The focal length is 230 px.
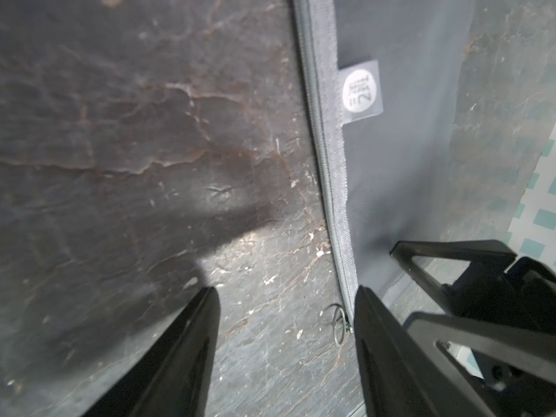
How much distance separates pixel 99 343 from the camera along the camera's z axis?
0.272 ft

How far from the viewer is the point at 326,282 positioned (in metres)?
0.149

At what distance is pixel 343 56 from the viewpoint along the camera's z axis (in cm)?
9.6

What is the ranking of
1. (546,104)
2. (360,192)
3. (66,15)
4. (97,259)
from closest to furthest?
1. (66,15)
2. (97,259)
3. (360,192)
4. (546,104)

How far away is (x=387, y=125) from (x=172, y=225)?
0.382ft

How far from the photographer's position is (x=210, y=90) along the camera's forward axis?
0.244 feet

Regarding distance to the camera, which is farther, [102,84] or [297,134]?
[297,134]

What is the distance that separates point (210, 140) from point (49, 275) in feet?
0.194

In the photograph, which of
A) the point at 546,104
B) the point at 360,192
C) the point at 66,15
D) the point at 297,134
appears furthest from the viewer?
the point at 546,104

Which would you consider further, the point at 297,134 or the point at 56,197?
the point at 297,134

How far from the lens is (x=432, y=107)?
0.476 ft

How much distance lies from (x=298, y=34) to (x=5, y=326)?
0.406 ft

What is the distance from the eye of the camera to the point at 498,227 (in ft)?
1.314

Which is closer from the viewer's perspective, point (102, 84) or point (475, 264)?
point (102, 84)

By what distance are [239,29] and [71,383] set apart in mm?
124

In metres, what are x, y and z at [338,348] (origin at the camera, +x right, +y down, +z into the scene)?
(0.049, 0.106, 0.191)

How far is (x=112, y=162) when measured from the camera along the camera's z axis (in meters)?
0.067

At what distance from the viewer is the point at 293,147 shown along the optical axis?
10.0 cm

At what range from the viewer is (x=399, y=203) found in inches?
6.41

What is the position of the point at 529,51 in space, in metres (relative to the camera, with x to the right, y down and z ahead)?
(0.242, -0.142, 0.215)

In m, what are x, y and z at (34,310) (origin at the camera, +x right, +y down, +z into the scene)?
(-0.070, 0.027, 0.069)

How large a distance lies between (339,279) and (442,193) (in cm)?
13.0

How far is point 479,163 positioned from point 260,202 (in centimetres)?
26.1
